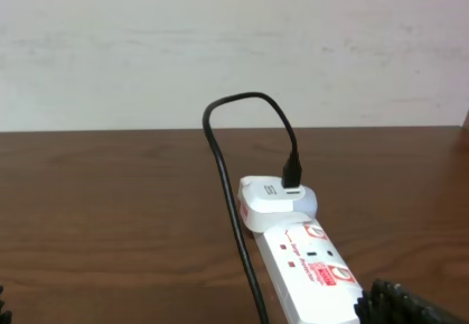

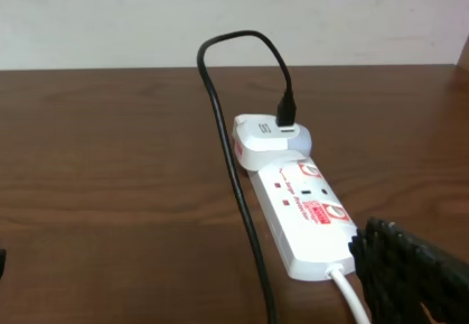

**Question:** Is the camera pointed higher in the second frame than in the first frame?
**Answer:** No.

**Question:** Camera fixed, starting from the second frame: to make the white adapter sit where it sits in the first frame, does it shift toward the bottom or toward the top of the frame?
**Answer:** Toward the bottom.

